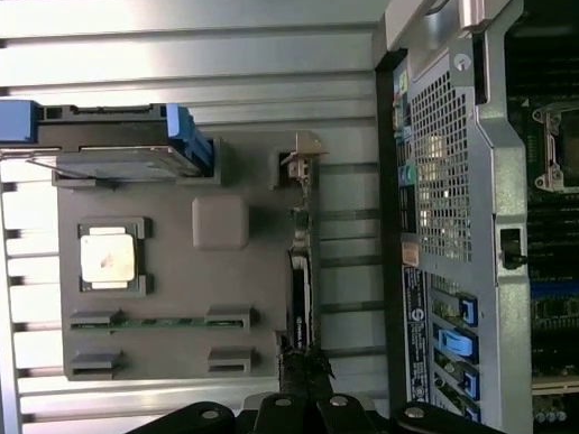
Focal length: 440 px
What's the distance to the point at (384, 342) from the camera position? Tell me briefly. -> The point at (384, 342) lies at roughly 38.0 cm from the camera.
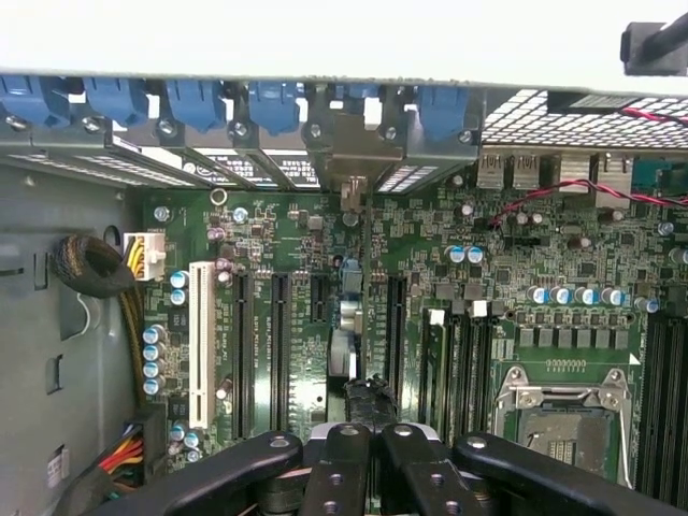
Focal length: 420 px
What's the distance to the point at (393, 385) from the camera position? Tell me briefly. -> The point at (393, 385) lies at roughly 22.9 cm from the camera.
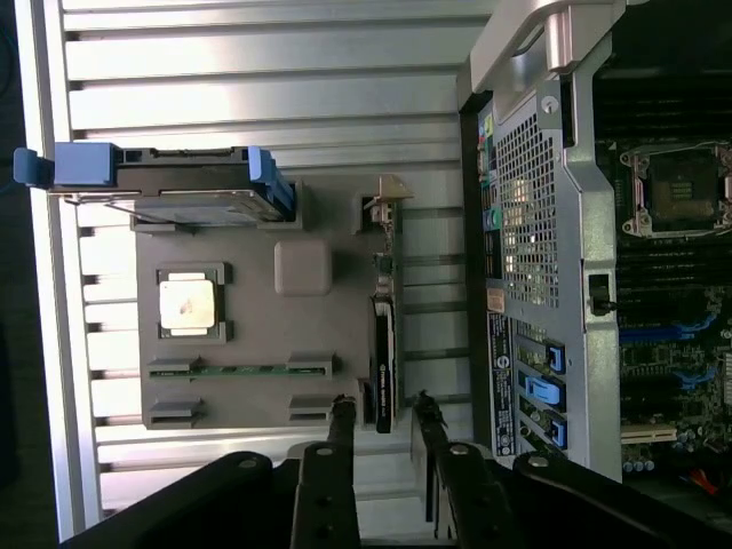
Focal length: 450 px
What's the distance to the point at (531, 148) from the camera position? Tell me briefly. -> The point at (531, 148) lies at roughly 26.2 cm from the camera.
